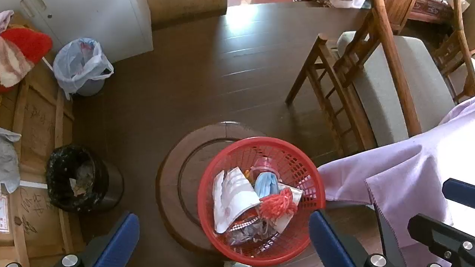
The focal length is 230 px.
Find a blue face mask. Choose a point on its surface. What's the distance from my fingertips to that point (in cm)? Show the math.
Where the fingertips would meet: pixel (224, 210), depth ~ 13.1 cm
Blue face mask: pixel (267, 183), depth ~ 38.5 cm
Forward = object depth - fingertip depth = 38.5 - 13.1 = 25.4 cm
Right of the fingertips ~ 7.3 cm
Down from the fingertips ~ 2.2 cm
Total distance = sqrt(forward**2 + right**2 + down**2) = sqrt(25.4**2 + 7.3**2 + 2.2**2) = 26.5 cm
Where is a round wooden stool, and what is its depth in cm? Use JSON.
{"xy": [171, 180], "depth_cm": 53.2}
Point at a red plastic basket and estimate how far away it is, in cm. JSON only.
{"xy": [204, 205], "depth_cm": 33.9}
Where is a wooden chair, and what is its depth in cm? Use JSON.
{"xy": [373, 90], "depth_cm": 50.8}
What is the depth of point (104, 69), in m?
0.926
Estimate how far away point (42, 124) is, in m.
0.698
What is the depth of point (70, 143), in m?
0.935
